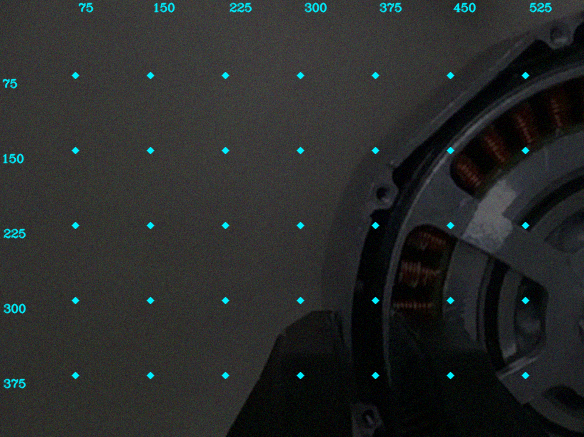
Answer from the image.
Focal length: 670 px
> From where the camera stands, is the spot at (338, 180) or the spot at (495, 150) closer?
the spot at (495, 150)
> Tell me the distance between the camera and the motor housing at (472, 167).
10.2 centimetres
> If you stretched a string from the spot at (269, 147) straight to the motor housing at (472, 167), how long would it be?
3.8 centimetres
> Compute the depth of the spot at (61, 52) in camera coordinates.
11.7 centimetres
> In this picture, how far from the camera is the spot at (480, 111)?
10.0 centimetres
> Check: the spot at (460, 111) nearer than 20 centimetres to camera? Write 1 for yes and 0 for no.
1
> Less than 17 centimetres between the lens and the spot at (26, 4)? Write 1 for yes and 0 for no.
1
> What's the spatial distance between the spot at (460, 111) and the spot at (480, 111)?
0.5 centimetres
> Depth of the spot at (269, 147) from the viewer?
12.2 centimetres
